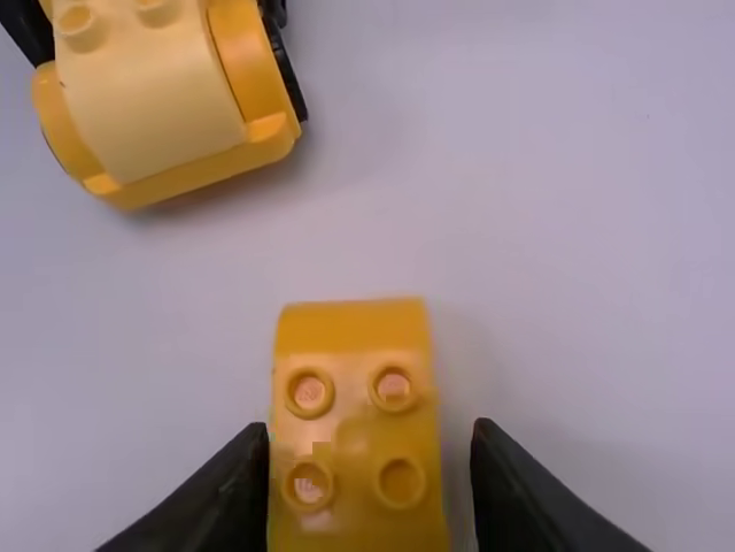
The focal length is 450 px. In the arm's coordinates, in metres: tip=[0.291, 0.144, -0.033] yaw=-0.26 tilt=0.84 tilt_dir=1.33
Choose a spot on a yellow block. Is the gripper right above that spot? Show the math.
Yellow block: pixel (353, 447)
Where the gripper would land: (372, 446)
Gap right in the image ≈ -0.003 m
Gap up in the image ≈ -0.001 m
Image right, in the arm's axes = (cos(yaw), sin(yaw)) = (cos(-0.26), sin(-0.26)) = (0.966, -0.257)
Image up, in the arm's axes = (-sin(yaw), cos(yaw)) = (0.257, 0.966)
Move = gap right * image right + gap up * image up = -0.003 * (0.966, -0.257) + (-0.001) * (0.257, 0.966) = (-0.003, 0.000) m
Goal = tip + move = (0.291, 0.144) + (-0.003, 0.000) = (0.288, 0.144) m
Distance to move = sqrt((-0.003)^2 + 0.000^2) = 0.003 m
Lined up (within 0.02 m)? 0.003 < 0.02, so yes
